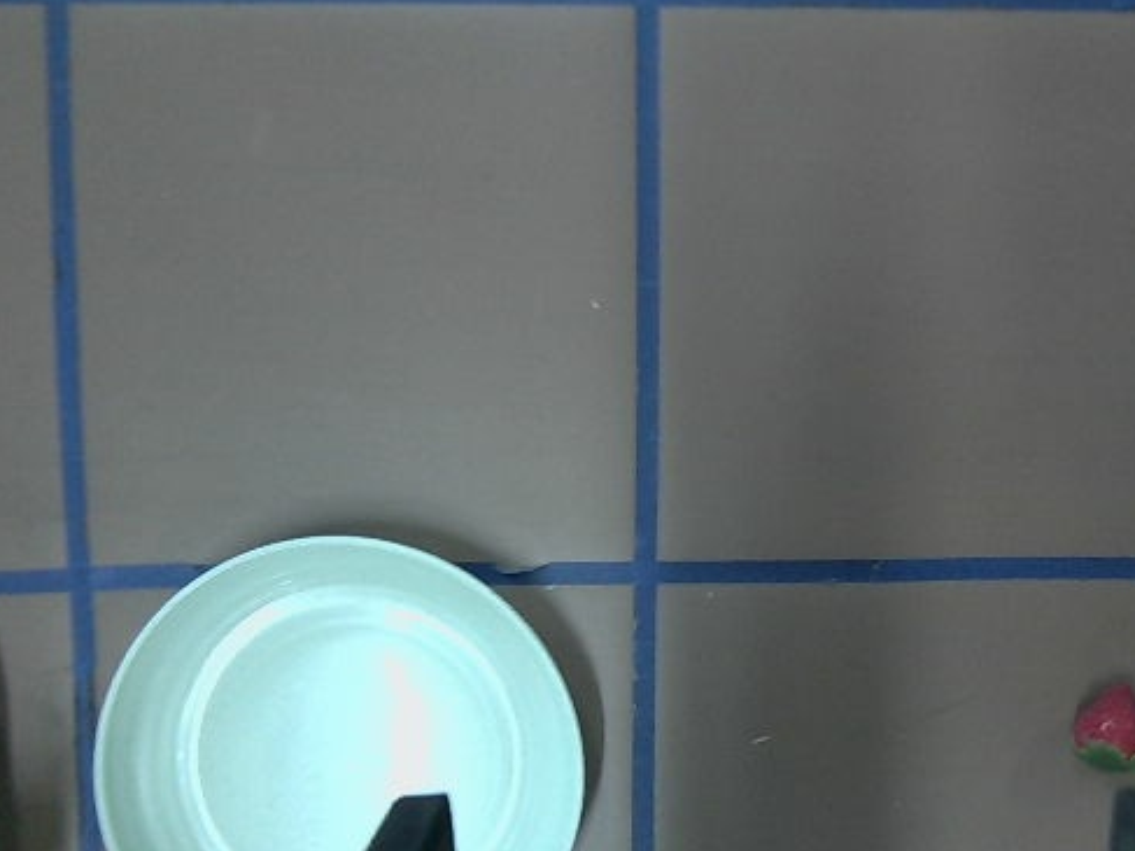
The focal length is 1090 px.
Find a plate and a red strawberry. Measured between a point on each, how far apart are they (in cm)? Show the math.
Plate: at (327, 677), depth ≈ 46.2 cm
Red strawberry: at (1115, 735), depth ≈ 46.0 cm
Difference in the image plane ≈ 33.5 cm
Depth difference = 46.2 − 46.0 = 0.2 cm
Straight-line distance = √(difference in the image plane² + depth difference²) = √(33.5² + 0.2²) = 33.5 cm
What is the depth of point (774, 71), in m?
0.45
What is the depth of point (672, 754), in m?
0.48
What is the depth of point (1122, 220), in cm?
45.9
